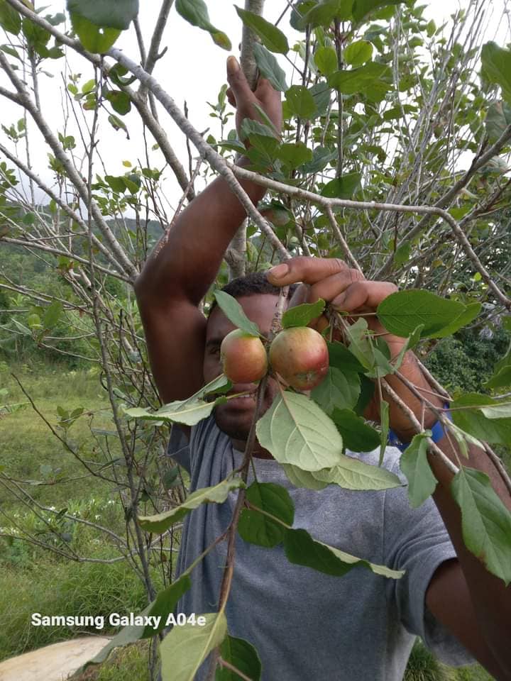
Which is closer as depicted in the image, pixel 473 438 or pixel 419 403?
pixel 473 438

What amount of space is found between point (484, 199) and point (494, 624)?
72.4 inches

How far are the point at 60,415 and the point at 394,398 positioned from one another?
2.21 m

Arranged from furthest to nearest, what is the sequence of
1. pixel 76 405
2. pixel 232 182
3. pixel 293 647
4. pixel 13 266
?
pixel 13 266, pixel 76 405, pixel 293 647, pixel 232 182

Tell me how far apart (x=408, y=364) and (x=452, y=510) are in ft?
0.83

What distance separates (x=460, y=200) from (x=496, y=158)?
1.13 m

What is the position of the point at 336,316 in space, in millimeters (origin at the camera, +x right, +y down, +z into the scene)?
(116, -35, 722)

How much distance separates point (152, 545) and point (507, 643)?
5.91ft

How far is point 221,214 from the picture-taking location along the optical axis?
1.47 m

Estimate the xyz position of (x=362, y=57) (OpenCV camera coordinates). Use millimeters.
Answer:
(243, -645, 1151)

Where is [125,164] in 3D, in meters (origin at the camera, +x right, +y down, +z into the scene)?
(-0.77, -1.04, 3.01)

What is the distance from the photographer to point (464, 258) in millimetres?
2682

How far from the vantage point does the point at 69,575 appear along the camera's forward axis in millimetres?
3773

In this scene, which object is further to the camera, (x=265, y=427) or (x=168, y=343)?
(x=168, y=343)

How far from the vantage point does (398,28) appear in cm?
225

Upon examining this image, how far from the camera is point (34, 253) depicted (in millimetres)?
2402

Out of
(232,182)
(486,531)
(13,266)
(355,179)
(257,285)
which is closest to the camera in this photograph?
(486,531)

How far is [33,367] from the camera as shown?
9.62 metres

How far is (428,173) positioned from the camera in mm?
2635

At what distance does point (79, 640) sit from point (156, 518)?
3334mm

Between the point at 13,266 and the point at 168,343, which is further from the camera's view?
the point at 13,266

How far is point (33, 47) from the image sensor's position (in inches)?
52.0

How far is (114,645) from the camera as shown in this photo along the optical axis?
50cm
